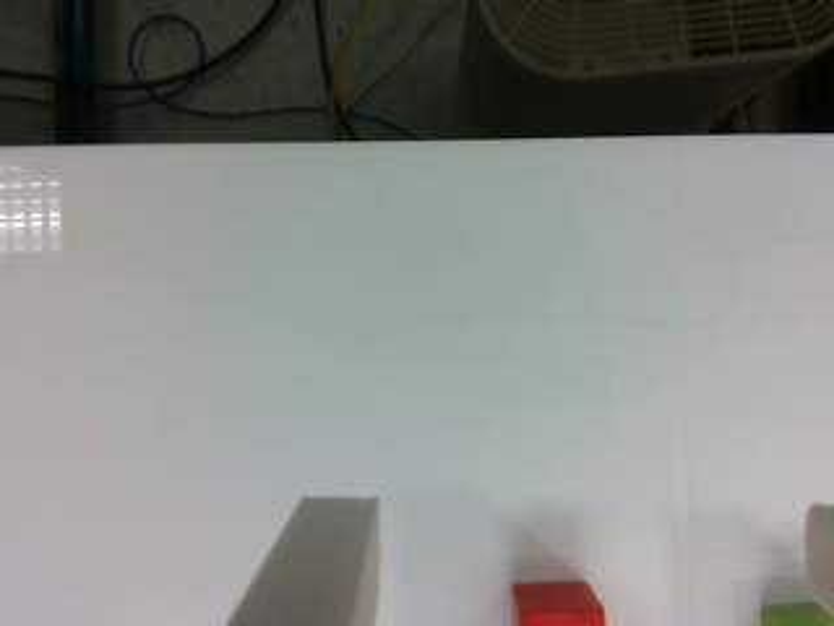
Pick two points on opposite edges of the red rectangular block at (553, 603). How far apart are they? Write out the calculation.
Actual size ≈ 2.9 cm
Opposite edges: (514, 603), (600, 603)
Apparent size = 600 - 514 = 86 px
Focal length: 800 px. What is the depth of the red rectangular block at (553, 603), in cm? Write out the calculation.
Distance = focal length · actual size / apparent size = 800 · 2.9 / 86 = 27.0 cm
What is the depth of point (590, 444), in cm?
29.2
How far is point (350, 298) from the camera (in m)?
0.292
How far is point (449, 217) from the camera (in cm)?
29.1
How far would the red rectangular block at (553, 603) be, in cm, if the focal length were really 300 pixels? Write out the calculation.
Distance = focal length · actual size / apparent size = 300 · 2.9 / 86 = 10.1 cm
